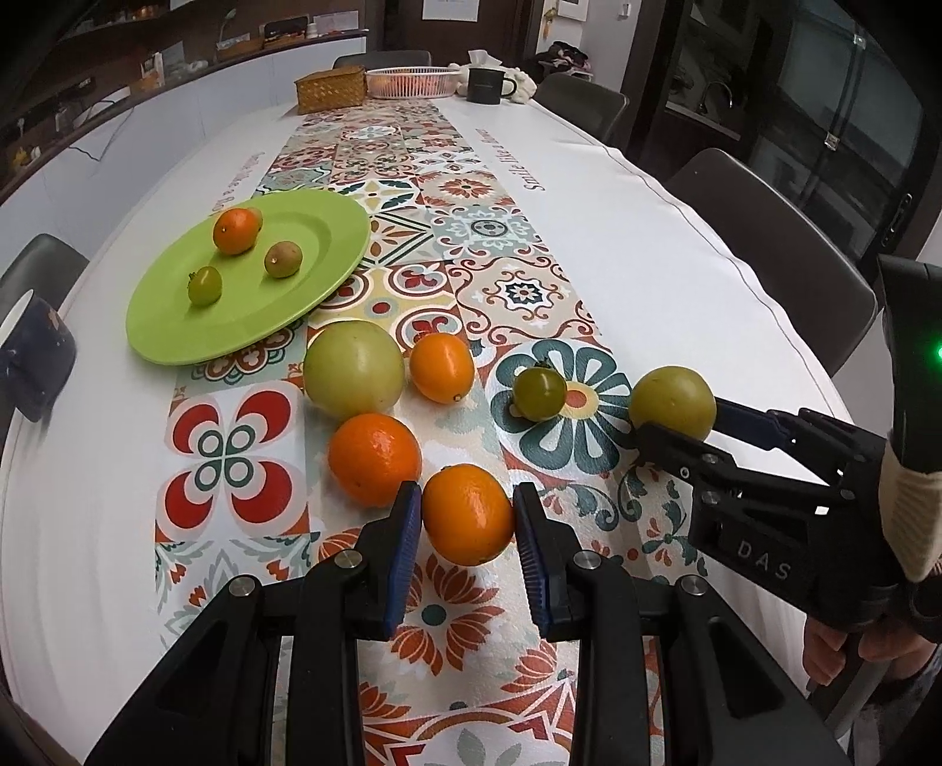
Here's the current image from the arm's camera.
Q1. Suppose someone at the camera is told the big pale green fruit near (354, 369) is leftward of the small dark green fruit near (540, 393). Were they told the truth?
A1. yes

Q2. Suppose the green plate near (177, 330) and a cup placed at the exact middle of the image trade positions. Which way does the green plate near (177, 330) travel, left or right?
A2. right

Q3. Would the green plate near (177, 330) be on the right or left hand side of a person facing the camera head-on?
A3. right

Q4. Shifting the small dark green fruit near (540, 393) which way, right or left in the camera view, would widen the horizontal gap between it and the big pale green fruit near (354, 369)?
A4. right

